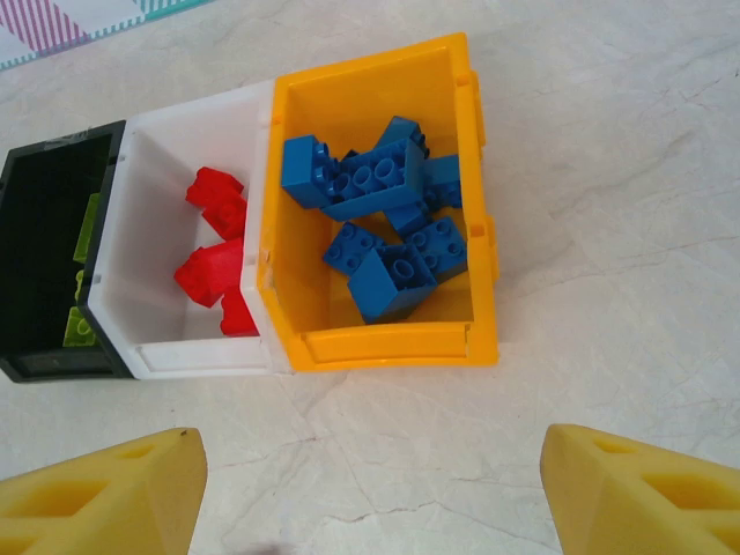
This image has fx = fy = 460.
Which is the more faraway one, the white bin seen at (174,131) or point (283,197)?
A. point (283,197)
B. the white bin seen at (174,131)
Answer: B
which is deeper the orange bin seen at (380,345) or point (493,112)
A. point (493,112)
B. the orange bin seen at (380,345)
Answer: A
Calculate the distance from the orange bin seen at (380,345) to the white bin seen at (174,131).
A. 418 mm
B. 215 mm
Answer: B
How far into the scene is point (685,154), counting from the camera?
A. 268 mm
B. 56 mm
C. 122 mm
Answer: A
